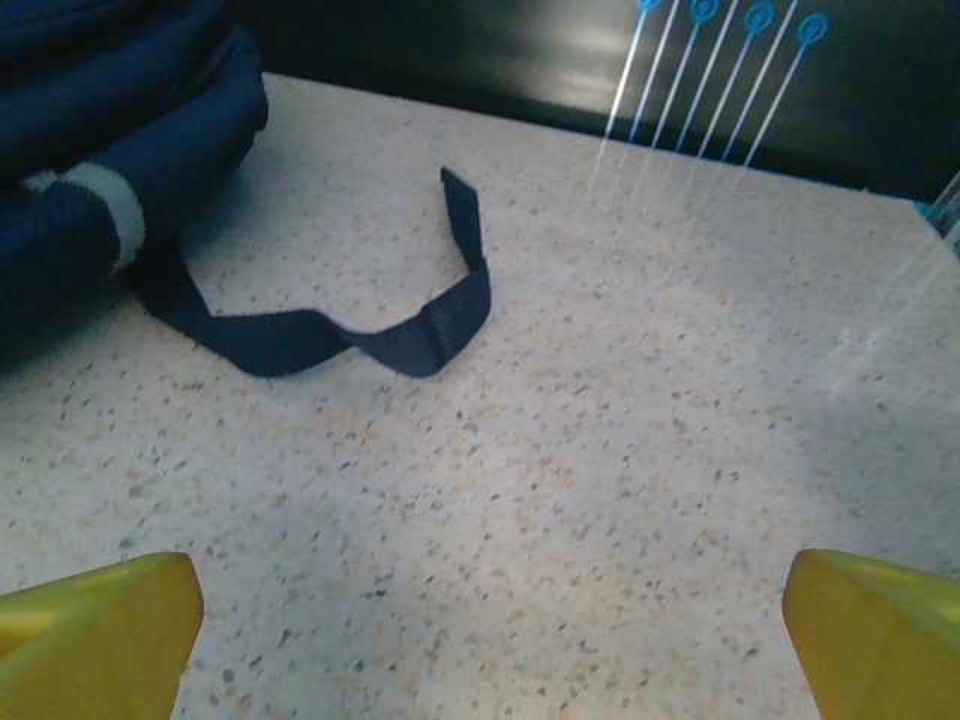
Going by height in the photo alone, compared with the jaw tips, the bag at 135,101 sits higher.
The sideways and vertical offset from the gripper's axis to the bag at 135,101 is 134 mm left and 65 mm up.
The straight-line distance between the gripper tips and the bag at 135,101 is 228 mm.
